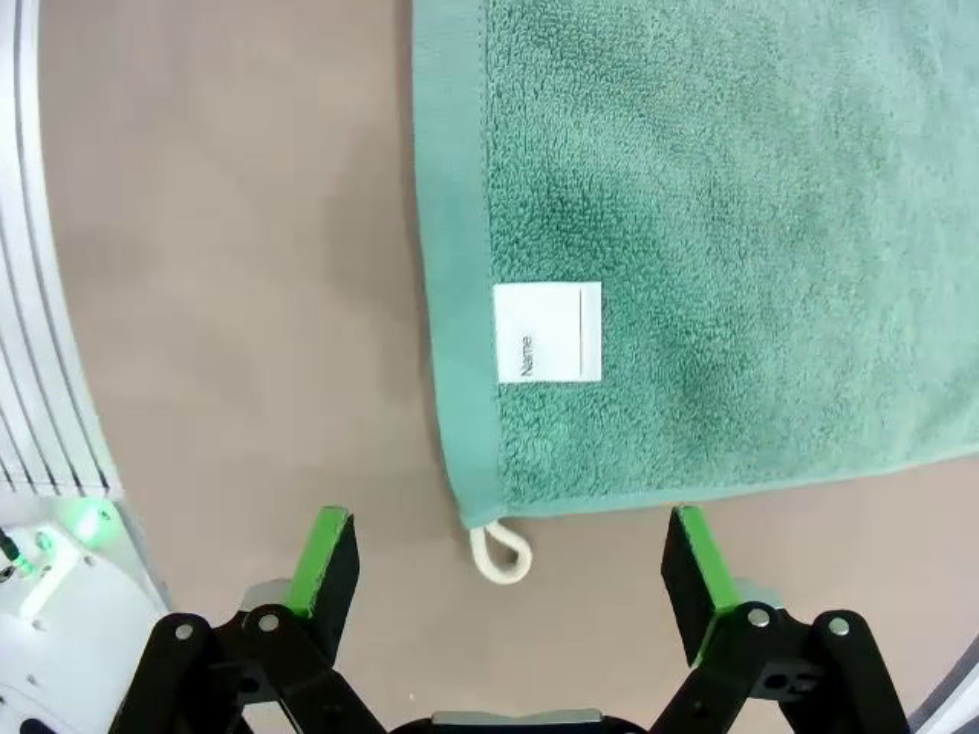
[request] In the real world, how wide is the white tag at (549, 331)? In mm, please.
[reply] ~31 mm
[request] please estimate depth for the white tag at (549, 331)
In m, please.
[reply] ~0.163 m
